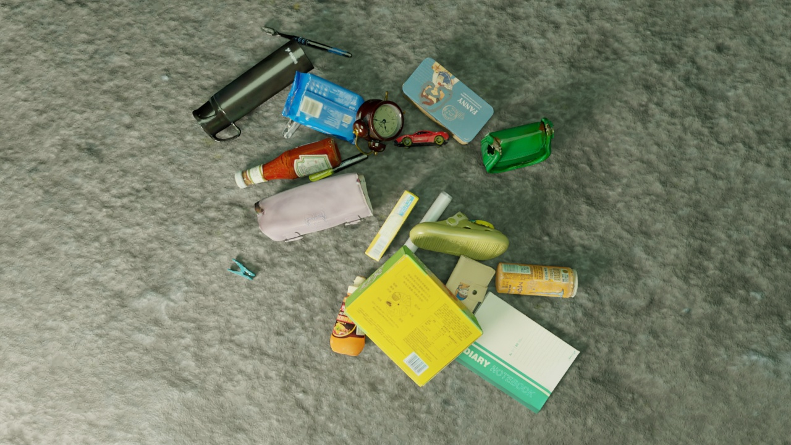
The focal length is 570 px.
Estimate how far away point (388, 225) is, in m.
1.055
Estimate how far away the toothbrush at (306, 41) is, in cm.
111.8
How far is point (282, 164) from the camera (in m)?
1.065
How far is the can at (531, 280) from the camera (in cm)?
107.8
